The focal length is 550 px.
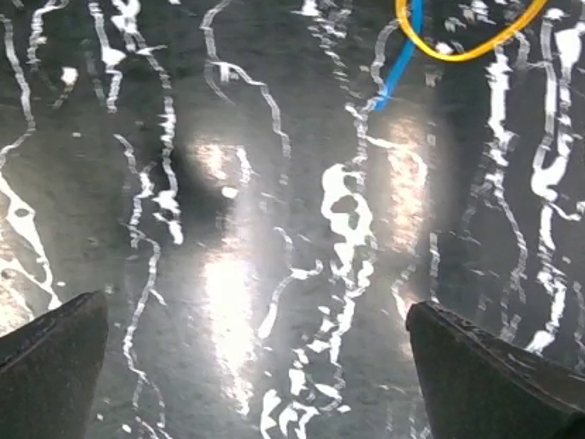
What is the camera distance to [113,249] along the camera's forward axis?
261 millimetres

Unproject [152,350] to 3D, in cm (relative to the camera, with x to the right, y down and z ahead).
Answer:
(-7.1, 6.7, 27.4)

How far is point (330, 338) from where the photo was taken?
0.303 metres

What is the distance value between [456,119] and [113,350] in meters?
0.218

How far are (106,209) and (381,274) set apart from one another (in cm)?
15.0

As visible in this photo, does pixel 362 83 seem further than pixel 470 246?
No

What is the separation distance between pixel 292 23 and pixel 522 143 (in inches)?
5.90

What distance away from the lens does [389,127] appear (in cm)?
29.4

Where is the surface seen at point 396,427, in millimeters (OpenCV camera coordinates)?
(62, 124, 326)

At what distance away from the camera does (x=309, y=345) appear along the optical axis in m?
0.300

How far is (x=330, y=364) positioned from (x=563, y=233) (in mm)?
164

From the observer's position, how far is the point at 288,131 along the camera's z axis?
278 mm

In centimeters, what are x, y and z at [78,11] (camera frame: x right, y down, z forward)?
(-9.5, -9.2, 24.1)

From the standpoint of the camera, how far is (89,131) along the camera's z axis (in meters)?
0.250

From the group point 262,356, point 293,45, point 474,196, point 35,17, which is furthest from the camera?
point 474,196

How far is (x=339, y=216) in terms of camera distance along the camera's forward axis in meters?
0.294

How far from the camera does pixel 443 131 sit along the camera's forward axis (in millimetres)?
304

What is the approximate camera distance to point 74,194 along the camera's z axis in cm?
25.2

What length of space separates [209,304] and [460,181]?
0.154 meters

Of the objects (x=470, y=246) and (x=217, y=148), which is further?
(x=470, y=246)

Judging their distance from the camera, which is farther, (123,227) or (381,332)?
(381,332)

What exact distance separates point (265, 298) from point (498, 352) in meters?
0.191

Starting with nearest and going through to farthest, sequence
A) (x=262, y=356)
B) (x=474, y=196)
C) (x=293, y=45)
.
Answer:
(x=293, y=45)
(x=262, y=356)
(x=474, y=196)
